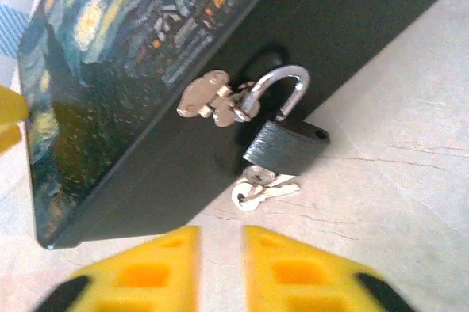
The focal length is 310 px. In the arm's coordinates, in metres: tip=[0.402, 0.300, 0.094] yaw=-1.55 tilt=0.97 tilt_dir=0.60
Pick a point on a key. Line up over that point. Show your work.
Key: pixel (266, 189)
Going straight down, the gripper lands at: (321, 233)
Error right in the image: about -0.030 m
Error up in the image: about 0.024 m
Image right, in the arm's axes = (cos(yaw), sin(yaw)) = (cos(-1.55), sin(-1.55)) = (0.021, -1.000)
Image up, in the arm's axes = (-sin(yaw), cos(yaw)) = (1.000, 0.021)
Move = error right * image right + error up * image up = -0.030 * (0.021, -1.000) + 0.024 * (1.000, 0.021) = (0.023, 0.031) m
Goal = tip + move = (0.402, 0.300) + (0.023, 0.031) = (0.425, 0.331) m
Distance to move = sqrt(0.023^2 + 0.031^2) = 0.039 m
Lined up to begin with (within 0.02 m)? 0.039 >= 0.02, so no
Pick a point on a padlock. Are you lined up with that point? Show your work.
Padlock: pixel (283, 147)
Going straight down, the gripper lands at: (321, 233)
Error right in the image: about -0.001 m
Error up in the image: about 0.038 m
Image right, in the arm's axes = (cos(yaw), sin(yaw)) = (cos(-1.55), sin(-1.55)) = (0.021, -1.000)
Image up, in the arm's axes = (-sin(yaw), cos(yaw)) = (1.000, 0.021)
Move = error right * image right + error up * image up = -0.001 * (0.021, -1.000) + 0.038 * (1.000, 0.021) = (0.038, 0.002) m
Goal = tip + move = (0.402, 0.300) + (0.038, 0.002) = (0.440, 0.302) m
Distance to move = sqrt(0.038^2 + 0.002^2) = 0.038 m
Lined up (within 0.02 m)? 0.038 >= 0.02, so no
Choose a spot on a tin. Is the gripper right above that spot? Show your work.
Tin: pixel (124, 52)
Going straight down, the gripper lands at: (321, 233)
Error right in the image: about -0.045 m
Error up in the image: about 0.077 m
Image right, in the arm's axes = (cos(yaw), sin(yaw)) = (cos(-1.55), sin(-1.55)) = (0.021, -1.000)
Image up, in the arm's axes = (-sin(yaw), cos(yaw)) = (1.000, 0.021)
Move = error right * image right + error up * image up = -0.045 * (0.021, -1.000) + 0.077 * (1.000, 0.021) = (0.076, 0.047) m
Goal = tip + move = (0.402, 0.300) + (0.076, 0.047) = (0.478, 0.347) m
Distance to move = sqrt(0.076^2 + 0.047^2) = 0.089 m
Lined up (within 0.02 m)? 0.089 >= 0.02, so no
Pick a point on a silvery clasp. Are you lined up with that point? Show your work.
Silvery clasp: pixel (204, 95)
Going straight down, the gripper lands at: (321, 233)
Error right in the image: about -0.007 m
Error up in the image: about 0.049 m
Image right, in the arm's axes = (cos(yaw), sin(yaw)) = (cos(-1.55), sin(-1.55)) = (0.021, -1.000)
Image up, in the arm's axes = (-sin(yaw), cos(yaw)) = (1.000, 0.021)
Move = error right * image right + error up * image up = -0.007 * (0.021, -1.000) + 0.049 * (1.000, 0.021) = (0.049, 0.008) m
Goal = tip + move = (0.402, 0.300) + (0.049, 0.008) = (0.451, 0.308) m
Distance to move = sqrt(0.049^2 + 0.008^2) = 0.050 m
Lined up (within 0.02 m)? 0.050 >= 0.02, so no
